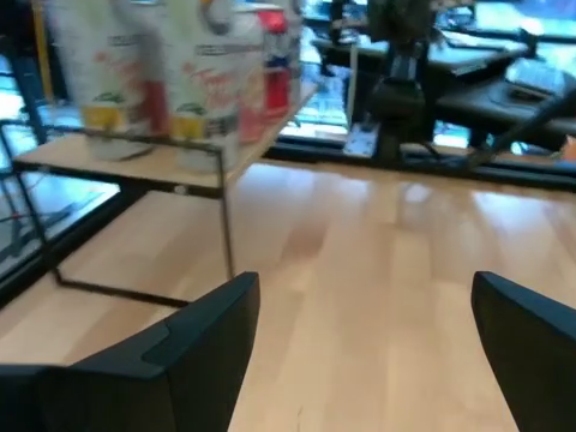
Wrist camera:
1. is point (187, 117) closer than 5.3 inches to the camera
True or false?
false
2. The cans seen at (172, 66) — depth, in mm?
299 millimetres
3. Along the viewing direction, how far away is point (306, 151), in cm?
73.9 centimetres
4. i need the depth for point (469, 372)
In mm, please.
334 millimetres
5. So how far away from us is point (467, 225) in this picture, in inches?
21.5 inches
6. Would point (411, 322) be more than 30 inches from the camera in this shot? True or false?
false
